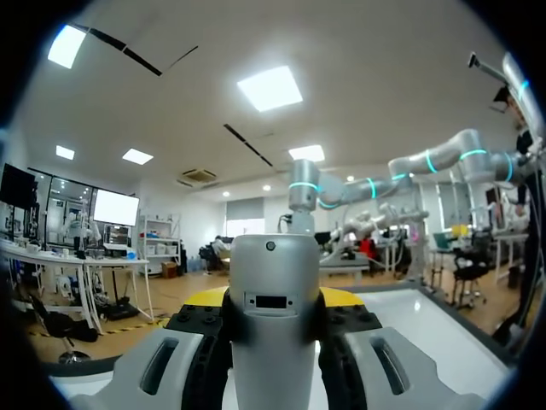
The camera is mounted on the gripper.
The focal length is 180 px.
Input: Estimate the camera's range to the point at (313, 103). Reply in plain English.
Output: Somewhere near 2.05 metres.
Input: Camera distance of the point at (154, 224)? Reply in plain English.
Output: The camera is 4.05 metres from the point at (154, 224).
Input: How much farther off is the point at (377, 141) than the point at (264, 88)? Reply in plain English.
Output: 1.12 metres behind.
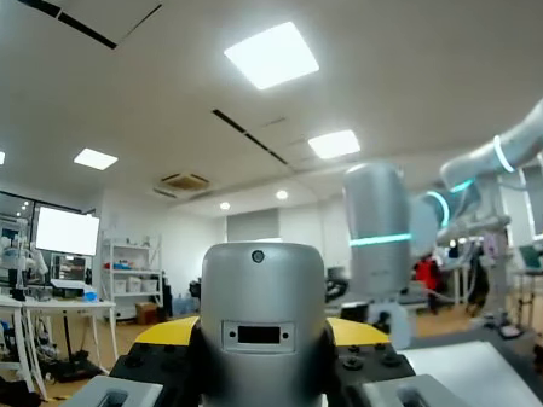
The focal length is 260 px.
Input: Estimate the camera's range to the point at (74, 182). Reply in plain English.
Output: Somewhere near 3.75 metres.
Input: Camera distance of the point at (381, 97)? Reply in plain English.
Output: The camera is 2.42 metres from the point at (381, 97).
Input: How much farther off is the point at (91, 167) than the point at (367, 70)? Reply in plain English.
Output: 1.28 metres behind.
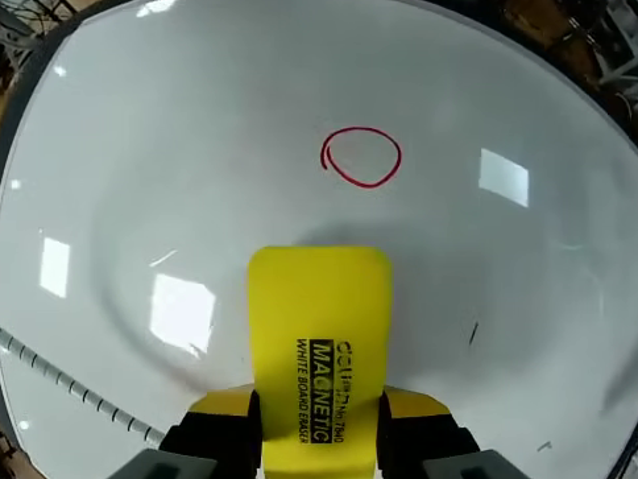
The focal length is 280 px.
Input: Estimate the camera's range to the point at (310, 458). Reply in plain English.
Output: Somewhere near 0.08 metres.
Input: Camera distance of the eraser at pixel (320, 368)? Reply in plain English.
Output: The camera is 0.08 metres from the eraser at pixel (320, 368).
Input: How much farther off is the point at (359, 205) than the point at (273, 421)? Reply in plain English.
Output: 0.06 metres behind.
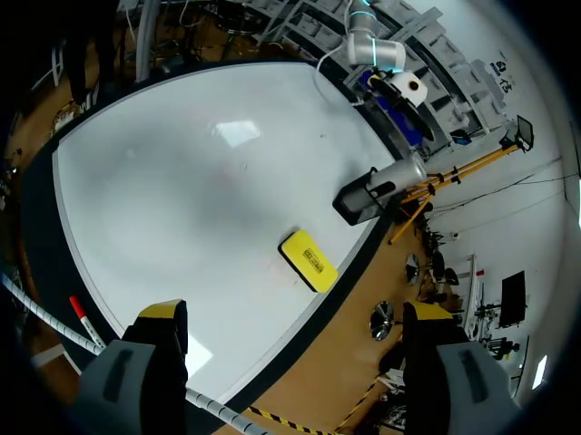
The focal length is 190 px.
Input: Estimate the camera's range to the eraser at pixel (308, 261). Reply in plain English.
Output: Somewhere near 0.30 metres.
Input: Camera distance of the point at (348, 335)? Reply in plain English.
Output: The camera is 1.23 metres from the point at (348, 335).
Input: How much farther off is the point at (391, 307) than the point at (381, 166)? Reply in plain English.
Output: 0.97 metres behind.
